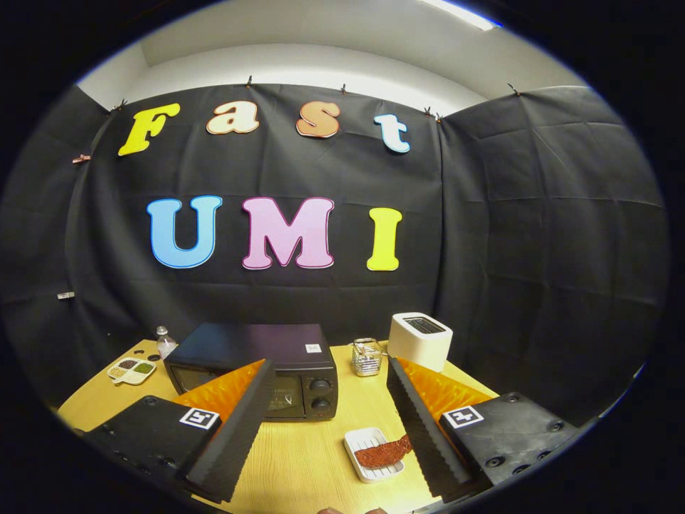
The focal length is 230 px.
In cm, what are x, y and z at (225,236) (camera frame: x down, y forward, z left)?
(-9.1, 79.5, 43.7)

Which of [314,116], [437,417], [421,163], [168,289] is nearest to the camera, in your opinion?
[437,417]

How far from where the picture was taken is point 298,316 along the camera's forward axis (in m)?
0.874

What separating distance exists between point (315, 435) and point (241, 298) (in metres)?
0.627

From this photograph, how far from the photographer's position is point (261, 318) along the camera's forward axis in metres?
0.830

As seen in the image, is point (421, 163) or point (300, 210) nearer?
point (300, 210)

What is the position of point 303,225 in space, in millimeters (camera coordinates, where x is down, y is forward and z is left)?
(-142, 887, 149)

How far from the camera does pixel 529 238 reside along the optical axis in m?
0.725

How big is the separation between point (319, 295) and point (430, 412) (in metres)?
0.843

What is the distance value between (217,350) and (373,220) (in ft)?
2.671

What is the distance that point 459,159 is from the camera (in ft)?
3.393

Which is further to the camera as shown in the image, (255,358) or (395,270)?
(395,270)

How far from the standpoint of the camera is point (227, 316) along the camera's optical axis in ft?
2.592

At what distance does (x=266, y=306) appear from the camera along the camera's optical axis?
2.748 ft

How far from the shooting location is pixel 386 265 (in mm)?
1002

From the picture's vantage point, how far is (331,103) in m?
0.914

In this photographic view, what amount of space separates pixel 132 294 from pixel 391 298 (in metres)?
1.122
